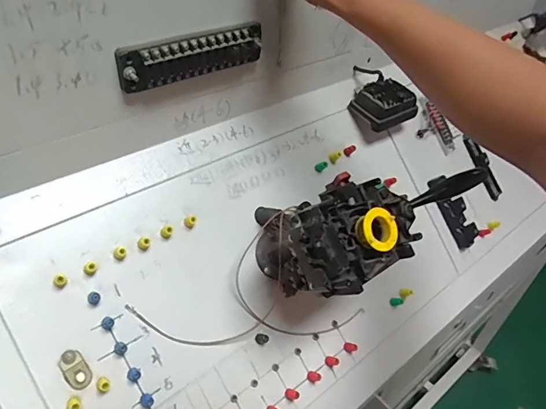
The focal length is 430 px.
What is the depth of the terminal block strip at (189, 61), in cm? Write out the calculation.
Endpoints: (117, 72), (261, 43)
True size ≈ 17.7 cm
Size in pixels = sqrt((261 - 117)^2 + (72 - 43)^2) = 147 px
Distance from the camera = focal length * true size / size in pixels = 430 * 17.7 / 147 = 51.8 cm
